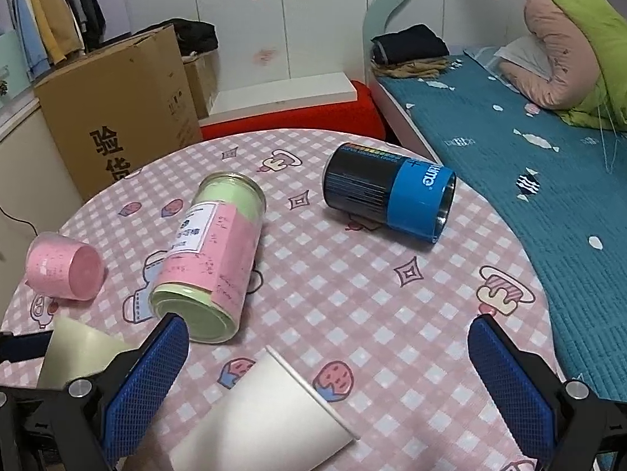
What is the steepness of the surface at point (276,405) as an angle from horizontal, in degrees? 21 deg
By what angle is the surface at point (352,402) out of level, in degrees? 0 deg
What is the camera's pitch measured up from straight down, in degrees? 46 deg
